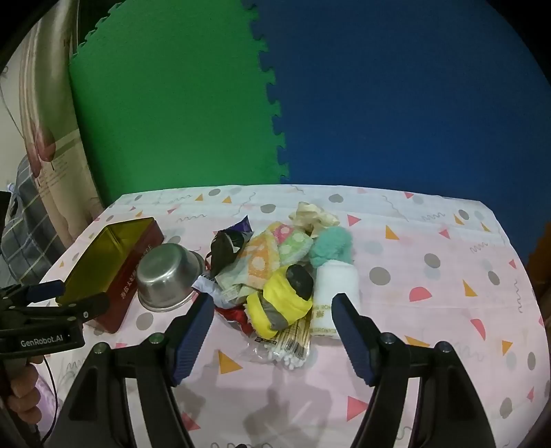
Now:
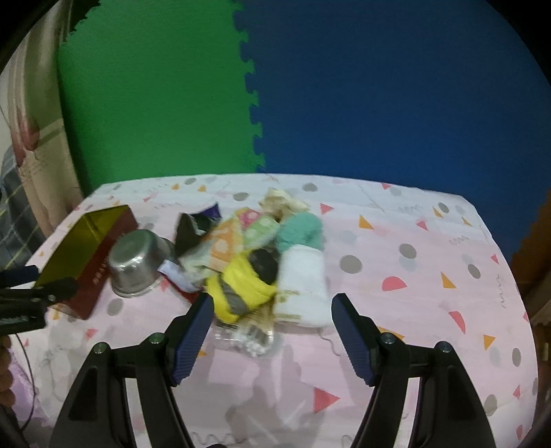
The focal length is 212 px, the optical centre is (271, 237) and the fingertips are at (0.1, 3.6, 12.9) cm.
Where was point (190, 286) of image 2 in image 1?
[227, 303]
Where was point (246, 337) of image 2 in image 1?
[284, 352]
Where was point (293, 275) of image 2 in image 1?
[329, 290]
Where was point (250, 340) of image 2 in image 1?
[288, 354]
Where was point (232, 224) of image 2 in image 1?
[266, 240]
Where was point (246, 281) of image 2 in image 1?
[284, 297]
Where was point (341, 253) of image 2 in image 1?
[370, 265]
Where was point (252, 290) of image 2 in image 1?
[290, 306]
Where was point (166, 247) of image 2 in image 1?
[196, 261]
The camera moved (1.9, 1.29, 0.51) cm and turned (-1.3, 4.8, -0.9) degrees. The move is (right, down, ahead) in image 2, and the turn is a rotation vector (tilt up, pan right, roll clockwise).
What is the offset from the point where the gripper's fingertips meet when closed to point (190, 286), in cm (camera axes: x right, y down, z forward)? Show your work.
Same point in image 1: (227, 303)
Lens distortion: too large to triangulate
Depth ≈ 21.6 cm
Right of the camera ≈ -8.9 cm
Down from the camera ≈ 5.4 cm
Offset = (right, down, depth) − fingertips = (-8.9, 5.4, 21.6) − (0.1, 3.6, 12.9) = (-9.0, 1.8, 8.7) cm
Is that point where the fingertips would close? no
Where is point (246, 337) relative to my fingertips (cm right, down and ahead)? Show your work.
Same point in image 1: (284, 352)
Lens distortion: too large to triangulate
Depth ≈ 18.0 cm
Right of the camera ≈ -2.4 cm
Down from the camera ≈ 9.3 cm
Offset = (right, down, depth) − fingertips = (-2.4, 9.3, 18.0) − (0.1, 3.6, 12.9) = (-2.5, 5.7, 5.1) cm
Is that point where the fingertips would close? no
